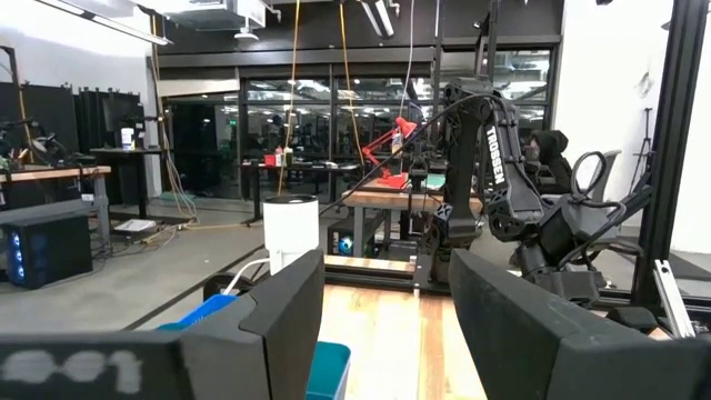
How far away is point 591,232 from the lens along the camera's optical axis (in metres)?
0.427

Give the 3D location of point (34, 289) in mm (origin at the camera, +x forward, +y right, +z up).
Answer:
(2624, -2380, -633)

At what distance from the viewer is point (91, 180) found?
336.5 centimetres

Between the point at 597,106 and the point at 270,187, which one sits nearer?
the point at 597,106

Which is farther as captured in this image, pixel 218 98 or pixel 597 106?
pixel 218 98

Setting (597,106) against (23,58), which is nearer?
(23,58)

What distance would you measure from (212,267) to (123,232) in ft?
4.113

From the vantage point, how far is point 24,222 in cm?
255.5

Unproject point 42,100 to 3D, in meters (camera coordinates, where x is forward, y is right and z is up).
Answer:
(3.321, -2.939, 0.960)

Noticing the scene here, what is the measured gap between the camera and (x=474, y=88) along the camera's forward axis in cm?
62.3

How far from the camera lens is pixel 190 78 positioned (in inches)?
194.00

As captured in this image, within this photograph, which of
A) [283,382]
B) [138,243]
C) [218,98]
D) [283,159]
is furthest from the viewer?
[218,98]

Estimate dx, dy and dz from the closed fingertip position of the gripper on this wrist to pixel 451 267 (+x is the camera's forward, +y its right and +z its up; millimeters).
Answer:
(-5, 17, 1)

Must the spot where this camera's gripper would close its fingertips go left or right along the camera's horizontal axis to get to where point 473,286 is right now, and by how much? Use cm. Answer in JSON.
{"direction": "right", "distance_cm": 1.9}

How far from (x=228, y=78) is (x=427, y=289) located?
490.3 centimetres

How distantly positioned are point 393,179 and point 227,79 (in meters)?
3.505

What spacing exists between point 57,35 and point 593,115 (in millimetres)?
5676

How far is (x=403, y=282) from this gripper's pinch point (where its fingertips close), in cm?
66.4

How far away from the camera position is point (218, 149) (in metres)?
5.066

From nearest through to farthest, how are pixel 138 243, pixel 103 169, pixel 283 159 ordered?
pixel 103 169
pixel 138 243
pixel 283 159

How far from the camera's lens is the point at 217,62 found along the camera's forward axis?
15.857 ft

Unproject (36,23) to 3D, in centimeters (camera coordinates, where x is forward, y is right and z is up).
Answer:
(342.1, -308.3, 172.1)

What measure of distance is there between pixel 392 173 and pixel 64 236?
2598 millimetres

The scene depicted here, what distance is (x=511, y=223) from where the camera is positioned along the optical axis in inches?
20.63

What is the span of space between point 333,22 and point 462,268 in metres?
4.960

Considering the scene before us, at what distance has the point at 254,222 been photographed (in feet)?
15.539

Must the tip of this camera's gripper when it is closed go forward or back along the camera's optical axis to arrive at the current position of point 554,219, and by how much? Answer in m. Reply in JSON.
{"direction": "forward", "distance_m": 0.351}
